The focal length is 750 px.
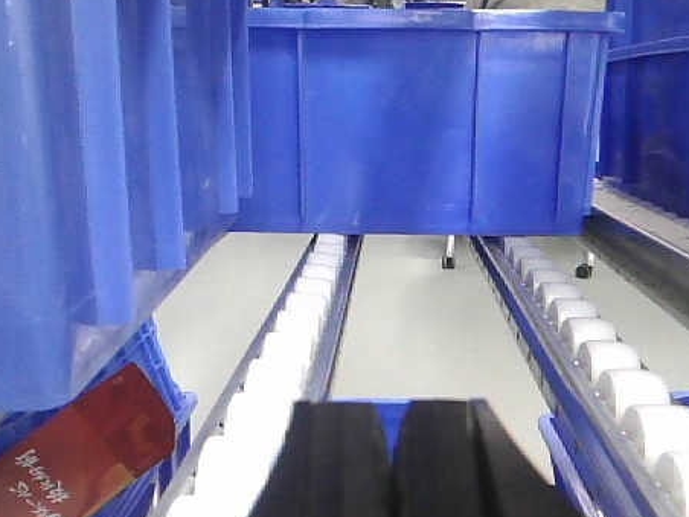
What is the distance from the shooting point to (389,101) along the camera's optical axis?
1.906 feet

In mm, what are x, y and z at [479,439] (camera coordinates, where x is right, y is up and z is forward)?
(18, -24, 99)

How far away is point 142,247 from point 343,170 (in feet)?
1.101

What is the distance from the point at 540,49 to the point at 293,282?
256mm

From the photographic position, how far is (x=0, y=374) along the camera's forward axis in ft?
0.778

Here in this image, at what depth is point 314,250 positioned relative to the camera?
24.06 inches

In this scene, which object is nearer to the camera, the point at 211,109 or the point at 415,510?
the point at 415,510

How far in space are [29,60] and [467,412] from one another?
0.158 m

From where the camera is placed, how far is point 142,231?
285 mm

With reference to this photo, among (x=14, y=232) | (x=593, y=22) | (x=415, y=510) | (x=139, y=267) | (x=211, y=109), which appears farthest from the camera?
(x=593, y=22)

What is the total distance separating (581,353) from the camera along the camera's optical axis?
346 mm

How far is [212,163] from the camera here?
0.423 m

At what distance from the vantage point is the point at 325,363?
0.422m

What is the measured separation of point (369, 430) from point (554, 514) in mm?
30

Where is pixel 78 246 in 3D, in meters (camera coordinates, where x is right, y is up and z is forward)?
(-0.078, 0.004, 0.227)

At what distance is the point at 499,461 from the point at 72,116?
0.166 m

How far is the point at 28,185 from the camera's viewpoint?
21.3cm

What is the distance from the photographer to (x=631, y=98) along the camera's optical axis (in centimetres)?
70.1

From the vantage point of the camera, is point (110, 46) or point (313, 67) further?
point (313, 67)

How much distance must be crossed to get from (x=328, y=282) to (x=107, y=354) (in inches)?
11.44

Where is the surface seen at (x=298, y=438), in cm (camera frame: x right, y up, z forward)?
(-0.6, -2.4, 10.1)

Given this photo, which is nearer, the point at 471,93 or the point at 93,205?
the point at 93,205

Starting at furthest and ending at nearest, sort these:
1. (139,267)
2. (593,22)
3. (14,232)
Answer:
(593,22)
(139,267)
(14,232)
